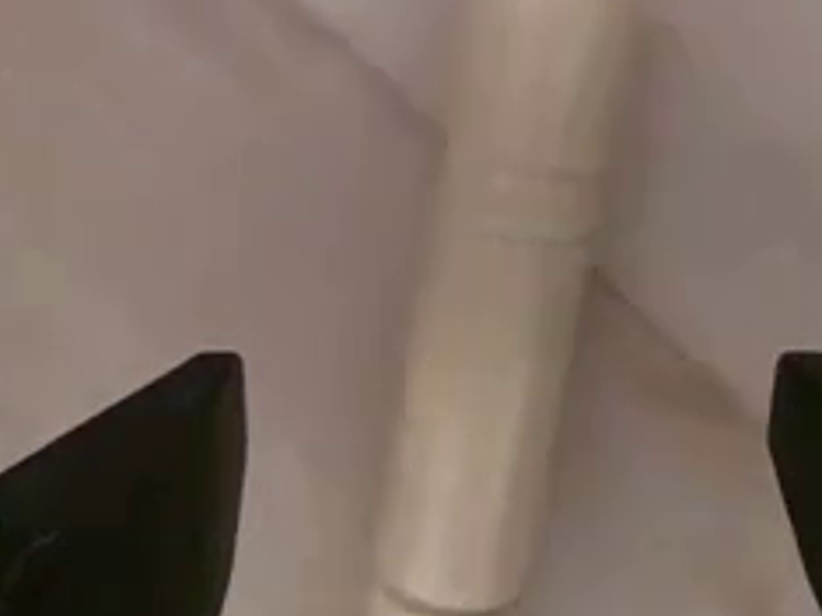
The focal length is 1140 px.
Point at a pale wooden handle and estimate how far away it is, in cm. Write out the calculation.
Pixel: (550, 29)
Edge pixels: (406, 371), (562, 398)
Apparent size = √((562 − 406)² + (398 − 371)²) = 158 px
Real size ≈ 1.7 cm
Depth = focal length × real size / apparent size = 1140 × 1.7 / 158 = 12.3 cm
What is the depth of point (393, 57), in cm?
13.3
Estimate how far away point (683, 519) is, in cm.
13.7
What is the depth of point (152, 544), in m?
0.08
